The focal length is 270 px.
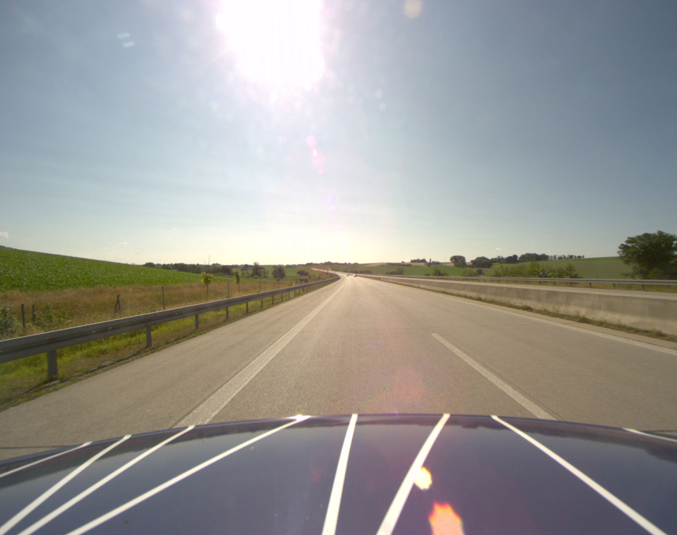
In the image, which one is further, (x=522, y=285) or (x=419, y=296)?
(x=522, y=285)

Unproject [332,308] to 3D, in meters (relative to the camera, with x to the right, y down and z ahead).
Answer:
(-0.24, 2.05, 13.31)

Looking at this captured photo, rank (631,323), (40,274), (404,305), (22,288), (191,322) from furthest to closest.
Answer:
(40,274), (22,288), (404,305), (191,322), (631,323)

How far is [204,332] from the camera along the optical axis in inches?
345

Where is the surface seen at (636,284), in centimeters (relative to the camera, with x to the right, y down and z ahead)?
(2048, 114, 1729)

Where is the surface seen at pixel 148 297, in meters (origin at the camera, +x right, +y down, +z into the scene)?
(-18.07, 2.93, 27.10)

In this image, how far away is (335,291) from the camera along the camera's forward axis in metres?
26.7

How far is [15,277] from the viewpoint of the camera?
32800 mm

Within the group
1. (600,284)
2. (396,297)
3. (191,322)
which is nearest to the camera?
(191,322)

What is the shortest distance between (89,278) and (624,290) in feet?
191

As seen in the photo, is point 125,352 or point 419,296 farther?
point 419,296

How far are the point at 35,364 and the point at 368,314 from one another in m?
8.75

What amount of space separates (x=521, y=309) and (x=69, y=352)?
12798 millimetres

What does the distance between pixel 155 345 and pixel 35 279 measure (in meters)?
37.5

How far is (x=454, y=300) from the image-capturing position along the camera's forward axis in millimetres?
14790

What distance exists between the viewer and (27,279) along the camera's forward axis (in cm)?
3199

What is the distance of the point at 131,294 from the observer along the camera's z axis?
86.2 feet

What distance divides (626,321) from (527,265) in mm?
39146

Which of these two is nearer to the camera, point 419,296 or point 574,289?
point 419,296

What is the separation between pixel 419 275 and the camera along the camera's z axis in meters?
77.1

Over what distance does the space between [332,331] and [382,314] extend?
11.4 ft

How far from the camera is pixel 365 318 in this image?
10.0 meters

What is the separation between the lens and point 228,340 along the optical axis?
7.47 metres
